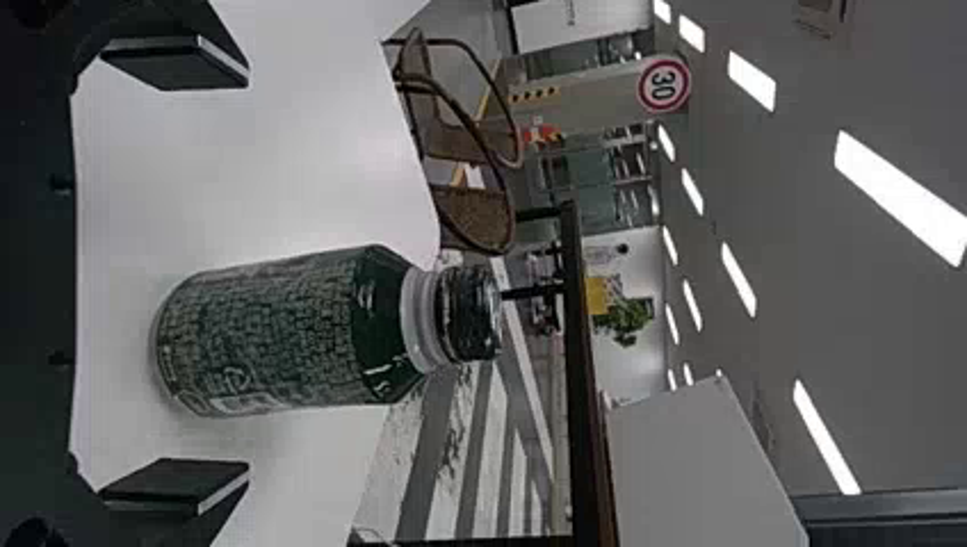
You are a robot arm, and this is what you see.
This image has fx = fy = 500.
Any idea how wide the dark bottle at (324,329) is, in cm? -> 5.9 centimetres
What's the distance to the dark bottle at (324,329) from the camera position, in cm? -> 17.7 centimetres
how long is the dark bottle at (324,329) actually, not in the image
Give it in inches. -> 5.3 inches
